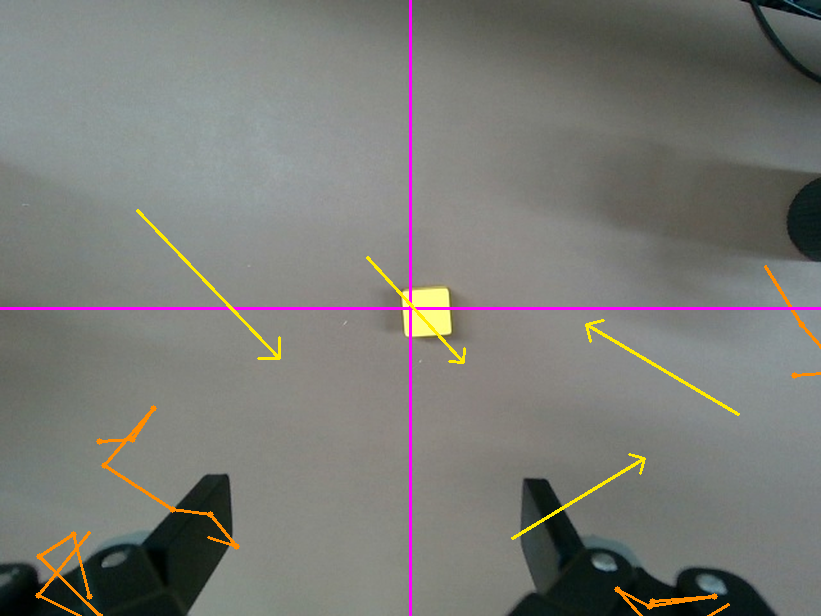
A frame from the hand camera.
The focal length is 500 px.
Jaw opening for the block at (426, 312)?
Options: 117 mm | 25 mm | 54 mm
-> 54 mm
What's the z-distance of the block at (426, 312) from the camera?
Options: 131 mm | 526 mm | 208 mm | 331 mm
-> 526 mm
